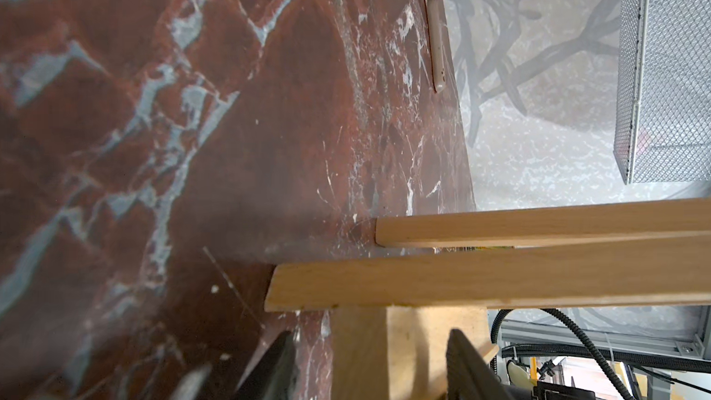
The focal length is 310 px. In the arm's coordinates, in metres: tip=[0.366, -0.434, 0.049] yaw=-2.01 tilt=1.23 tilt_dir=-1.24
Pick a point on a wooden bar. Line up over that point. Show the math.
Wooden bar: at (691, 216)
Going straight down, the gripper lands at: (371, 343)
Gap right in the image ≈ 0.066 m
Gap up in the image ≈ 0.036 m
Image right, in the arm's axes = (cos(yaw), sin(yaw)) = (cos(-2.01), sin(-2.01)) = (-0.425, -0.905)
Image up, in the arm's axes = (-sin(yaw), cos(yaw)) = (0.905, -0.425)
Move = gap right × image right + gap up × image up = 0.066 × (-0.425, -0.905) + 0.036 × (0.905, -0.425) = (0.005, -0.075) m
Target = tip + move = (0.366, -0.434) + (0.005, -0.075) = (0.371, -0.509) m
Length of the move = √(0.005² + (-0.075)²) = 0.075 m
Lined up before the move (within 0.02 m)? 0.075 ≥ 0.02, so no
